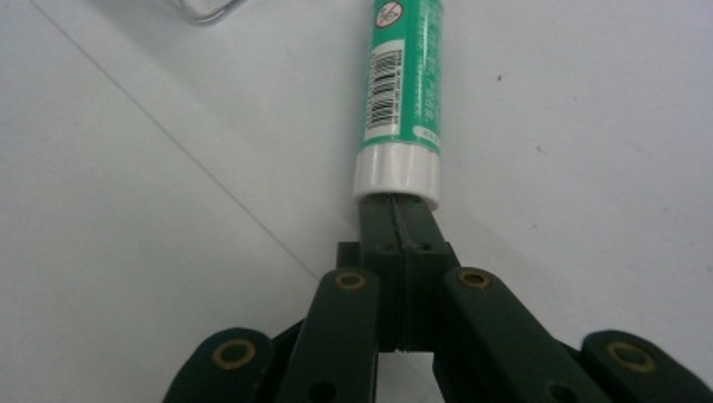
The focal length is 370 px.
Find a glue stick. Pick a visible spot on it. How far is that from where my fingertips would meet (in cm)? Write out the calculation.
Where the fingertips would meet: pixel (384, 229), depth ~ 11.2 cm
Glue stick: pixel (399, 153), depth ~ 10.1 cm
Ahead = object depth - fingertip depth = 10.1 - 11.2 = -1.1 cm
Right of the fingertips ~ 0.3 cm
Down from the fingertips ~ -2.2 cm
Distance = sqrt(ahead**2 + right**2 + down**2) = sqrt((-1.1)**2 + 0.3**2 + (-2.2)**2) = 2.5 cm
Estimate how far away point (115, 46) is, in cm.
13.9
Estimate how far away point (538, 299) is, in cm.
11.3
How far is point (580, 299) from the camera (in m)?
0.11
